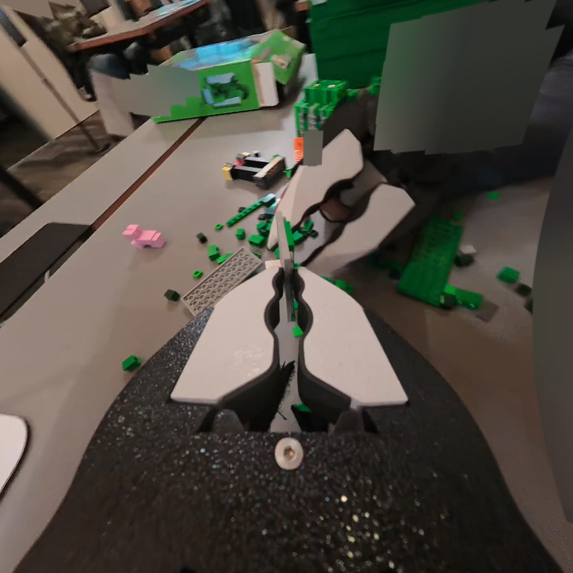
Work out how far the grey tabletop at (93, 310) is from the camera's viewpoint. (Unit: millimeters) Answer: 253
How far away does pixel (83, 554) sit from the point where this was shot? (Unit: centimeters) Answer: 3.8
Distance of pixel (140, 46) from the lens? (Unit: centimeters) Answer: 193.6
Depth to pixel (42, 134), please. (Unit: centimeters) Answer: 289.3
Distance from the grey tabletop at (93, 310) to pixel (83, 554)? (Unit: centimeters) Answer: 27.6
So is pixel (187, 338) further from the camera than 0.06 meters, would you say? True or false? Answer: true
